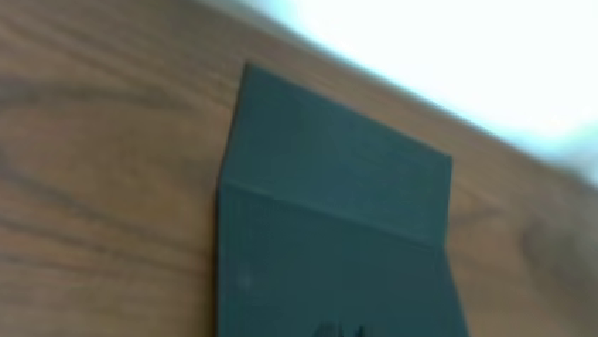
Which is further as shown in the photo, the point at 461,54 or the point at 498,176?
the point at 498,176

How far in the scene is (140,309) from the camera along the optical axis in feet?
0.77

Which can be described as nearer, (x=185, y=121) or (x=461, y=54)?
(x=185, y=121)

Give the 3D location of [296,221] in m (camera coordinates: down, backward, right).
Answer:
(0.033, -0.286, -0.001)

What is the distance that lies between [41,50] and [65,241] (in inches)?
3.46

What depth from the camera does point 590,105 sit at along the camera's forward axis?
0.37 meters

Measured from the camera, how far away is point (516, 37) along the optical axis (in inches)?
11.70

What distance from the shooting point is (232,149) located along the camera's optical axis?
0.27 meters

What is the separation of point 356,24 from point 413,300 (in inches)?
7.61

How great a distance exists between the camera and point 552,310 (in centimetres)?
45.4

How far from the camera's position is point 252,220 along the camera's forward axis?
0.885 ft

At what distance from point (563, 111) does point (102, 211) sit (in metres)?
0.36

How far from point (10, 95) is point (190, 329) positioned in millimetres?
139

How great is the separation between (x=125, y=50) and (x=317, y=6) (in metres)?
0.12

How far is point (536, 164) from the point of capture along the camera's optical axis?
462 millimetres

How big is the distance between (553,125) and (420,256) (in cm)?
18.4

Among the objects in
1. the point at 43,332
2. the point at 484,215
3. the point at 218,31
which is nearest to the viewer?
the point at 43,332

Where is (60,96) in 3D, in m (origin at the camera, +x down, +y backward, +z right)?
(-0.033, -0.225, -0.110)

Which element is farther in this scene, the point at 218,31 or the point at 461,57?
the point at 461,57

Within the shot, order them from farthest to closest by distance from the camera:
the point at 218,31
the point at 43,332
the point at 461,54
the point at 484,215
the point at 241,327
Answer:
the point at 484,215, the point at 461,54, the point at 218,31, the point at 241,327, the point at 43,332

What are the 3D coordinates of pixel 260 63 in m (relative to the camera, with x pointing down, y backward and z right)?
(-0.064, -0.287, -0.022)

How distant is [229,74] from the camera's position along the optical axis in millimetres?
275

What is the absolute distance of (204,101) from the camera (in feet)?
0.87
